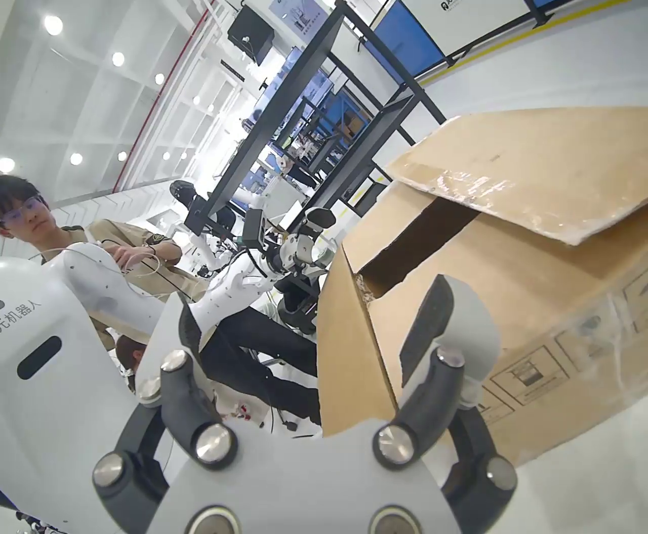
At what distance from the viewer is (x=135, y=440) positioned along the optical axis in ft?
0.221

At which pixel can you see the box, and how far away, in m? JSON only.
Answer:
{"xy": [507, 264], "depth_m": 0.162}

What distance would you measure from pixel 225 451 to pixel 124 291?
2.020 feet

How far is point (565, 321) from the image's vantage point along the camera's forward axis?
0.385 ft

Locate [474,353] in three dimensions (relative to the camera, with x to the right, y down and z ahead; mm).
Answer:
(49, 29, 75)

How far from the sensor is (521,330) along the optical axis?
130 mm

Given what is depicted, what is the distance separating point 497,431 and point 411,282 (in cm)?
12.3

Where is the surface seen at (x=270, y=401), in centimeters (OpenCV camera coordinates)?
(-22.1, 62.9, 108.6)

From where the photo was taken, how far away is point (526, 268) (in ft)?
0.488

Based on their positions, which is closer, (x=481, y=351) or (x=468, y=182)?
(x=481, y=351)

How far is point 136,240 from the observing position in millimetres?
995

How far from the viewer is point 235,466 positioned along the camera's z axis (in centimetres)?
5.8

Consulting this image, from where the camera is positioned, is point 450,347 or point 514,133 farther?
point 514,133

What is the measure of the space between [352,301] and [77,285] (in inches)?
20.18

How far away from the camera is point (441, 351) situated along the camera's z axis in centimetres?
7.3

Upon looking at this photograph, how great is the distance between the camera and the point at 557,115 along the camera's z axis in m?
0.178

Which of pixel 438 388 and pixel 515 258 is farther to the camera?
pixel 515 258

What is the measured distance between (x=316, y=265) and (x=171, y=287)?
2.450ft
